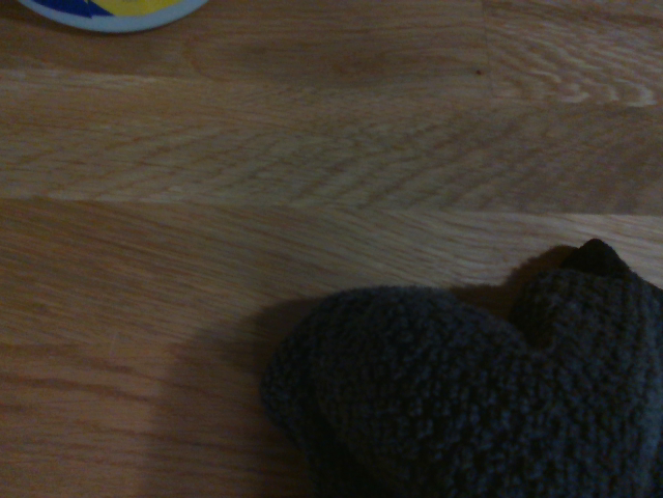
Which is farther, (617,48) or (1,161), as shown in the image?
(617,48)

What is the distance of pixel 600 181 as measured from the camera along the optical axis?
24.6 centimetres

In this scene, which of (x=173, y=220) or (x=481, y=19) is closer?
(x=173, y=220)

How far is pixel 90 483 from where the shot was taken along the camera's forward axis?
19.0 centimetres

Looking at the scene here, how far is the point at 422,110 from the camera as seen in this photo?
0.24 m

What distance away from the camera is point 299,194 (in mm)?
225

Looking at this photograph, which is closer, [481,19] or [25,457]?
[25,457]

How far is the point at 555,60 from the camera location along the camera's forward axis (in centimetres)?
25.9

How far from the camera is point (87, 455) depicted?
0.630 ft

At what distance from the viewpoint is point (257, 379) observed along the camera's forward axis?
206 mm

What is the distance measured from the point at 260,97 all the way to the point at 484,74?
0.295ft

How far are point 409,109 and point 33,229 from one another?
14.0 centimetres

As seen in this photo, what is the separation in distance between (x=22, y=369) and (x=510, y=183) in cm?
18.0

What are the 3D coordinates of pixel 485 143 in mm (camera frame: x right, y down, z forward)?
(59, -38, 243)

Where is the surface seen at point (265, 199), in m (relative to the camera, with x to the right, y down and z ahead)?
(-0.024, -0.015, 0.223)

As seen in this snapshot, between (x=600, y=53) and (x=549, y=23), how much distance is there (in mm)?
24

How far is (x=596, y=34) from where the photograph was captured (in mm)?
266

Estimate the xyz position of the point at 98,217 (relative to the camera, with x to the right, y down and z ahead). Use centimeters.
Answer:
(-7.8, -0.9, 21.2)

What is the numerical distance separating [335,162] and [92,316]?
3.88 inches

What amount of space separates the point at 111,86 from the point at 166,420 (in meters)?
0.12

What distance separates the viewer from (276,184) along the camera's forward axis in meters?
0.23
